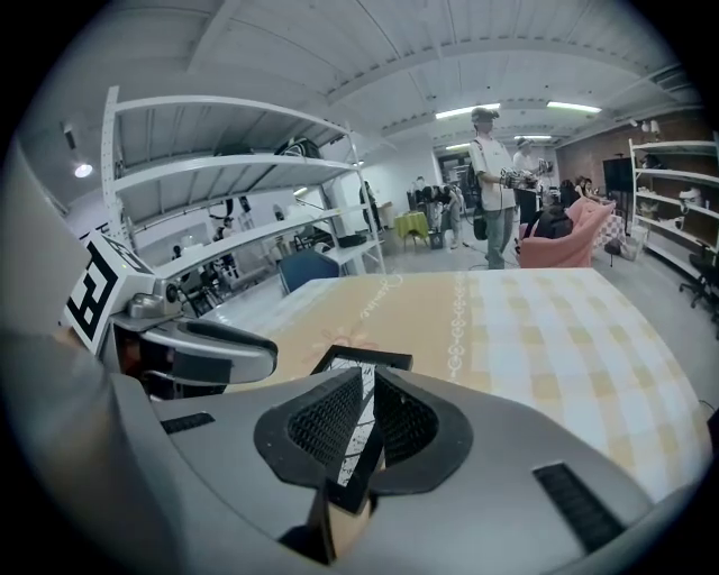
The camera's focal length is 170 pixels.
Question: how far away is point (x=246, y=218) from the camera in this shot
Answer: 3.42 m.

Question: Estimate depth: point (x=338, y=134).
Answer: 1.43 m.

Question: What depth would a depth sensor at the camera report for point (x=312, y=140)?
Answer: 1.45 m.

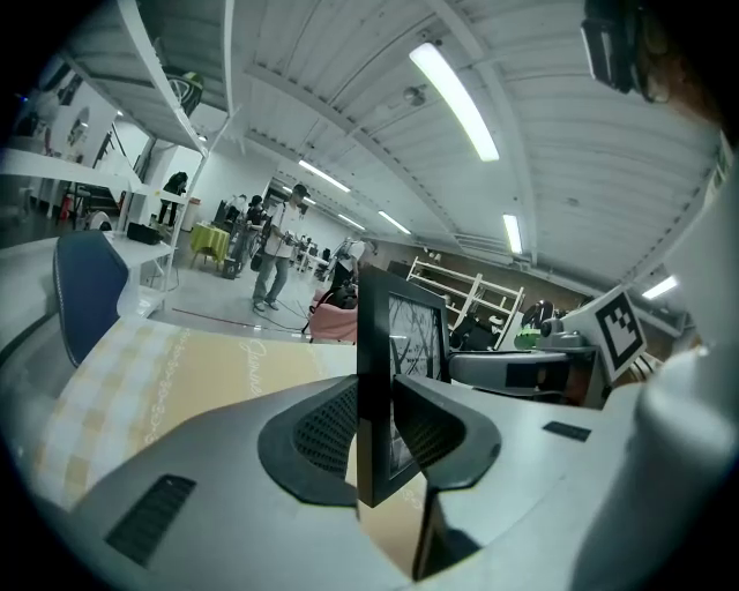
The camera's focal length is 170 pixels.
Question: how far away is point (x=431, y=238) from the camera in this shot
Answer: 4.85 m.

Question: Estimate depth: point (x=245, y=283).
Answer: 2.76 m.

Question: What depth would a depth sensor at the camera report for point (x=230, y=230)?
Answer: 3.51 m.

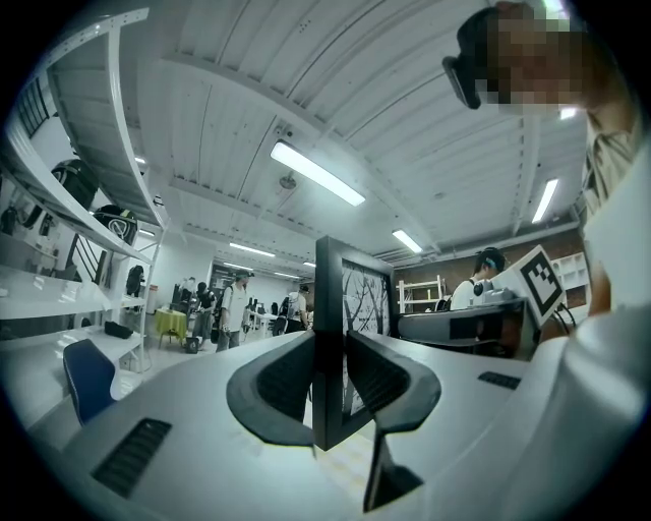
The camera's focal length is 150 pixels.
Question: how far away is point (x=412, y=145) from the camera in this shot
Answer: 1.37 m.

Question: Estimate depth: point (x=303, y=197).
Answer: 2.46 m.

Question: What depth would a depth sensor at the camera report for point (x=191, y=194)?
Answer: 1.99 m.

